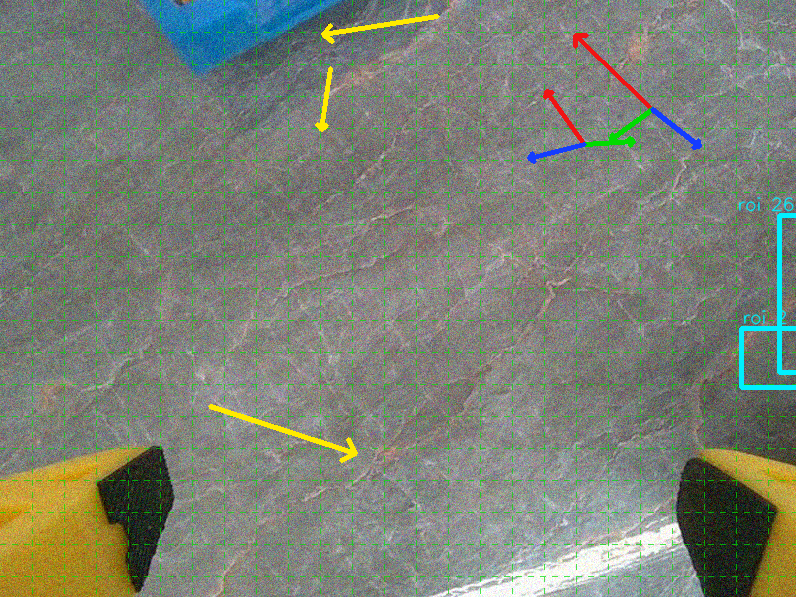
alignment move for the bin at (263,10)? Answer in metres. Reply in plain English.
Pointing the fingers straight at the bin at (263,10) calls for a shift of 0.083 m left and 0.079 m up.

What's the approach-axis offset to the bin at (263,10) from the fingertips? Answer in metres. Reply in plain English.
The axial distance from the jaws to the bin at (263,10) is 0.225 m.

